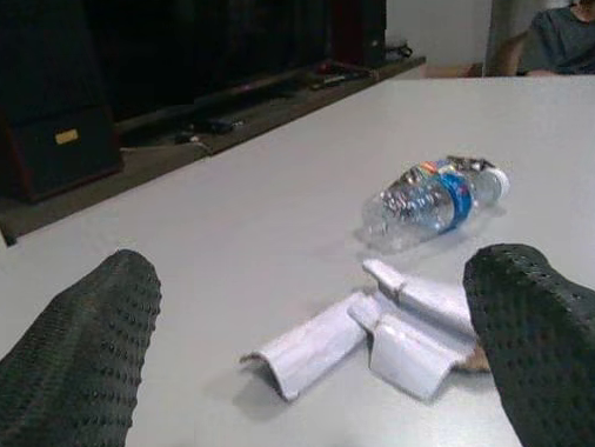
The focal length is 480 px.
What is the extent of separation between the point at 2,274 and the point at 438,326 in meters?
0.391

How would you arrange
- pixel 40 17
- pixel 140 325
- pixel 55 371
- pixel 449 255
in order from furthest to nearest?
1. pixel 40 17
2. pixel 449 255
3. pixel 140 325
4. pixel 55 371

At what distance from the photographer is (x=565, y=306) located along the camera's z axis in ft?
0.238

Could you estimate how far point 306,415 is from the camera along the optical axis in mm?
247

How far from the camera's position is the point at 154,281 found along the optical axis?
0.099 m

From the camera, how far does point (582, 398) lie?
0.218 ft

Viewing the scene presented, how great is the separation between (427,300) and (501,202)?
0.206 m

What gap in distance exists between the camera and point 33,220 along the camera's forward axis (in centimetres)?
89.9

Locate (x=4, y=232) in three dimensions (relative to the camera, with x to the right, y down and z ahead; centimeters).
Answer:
(-55.7, 1.7, 87.7)

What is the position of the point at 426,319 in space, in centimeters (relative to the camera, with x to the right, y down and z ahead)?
(8.0, 6.0, 30.2)

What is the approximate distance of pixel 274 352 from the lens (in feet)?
0.842

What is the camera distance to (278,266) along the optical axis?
39.3 centimetres

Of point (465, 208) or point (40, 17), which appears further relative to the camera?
point (40, 17)

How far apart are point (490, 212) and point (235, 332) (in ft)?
0.867

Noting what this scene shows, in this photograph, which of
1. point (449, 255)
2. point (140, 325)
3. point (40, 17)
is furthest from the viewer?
point (40, 17)

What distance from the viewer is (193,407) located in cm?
25.8

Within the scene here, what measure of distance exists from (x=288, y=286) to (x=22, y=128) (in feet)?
2.551

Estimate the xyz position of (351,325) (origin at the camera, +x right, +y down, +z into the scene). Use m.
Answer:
(0.033, 0.063, 0.297)

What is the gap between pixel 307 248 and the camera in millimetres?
413

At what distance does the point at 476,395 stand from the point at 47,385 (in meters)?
0.237

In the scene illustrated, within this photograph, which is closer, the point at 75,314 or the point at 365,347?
the point at 75,314

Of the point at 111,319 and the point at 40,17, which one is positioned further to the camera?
the point at 40,17
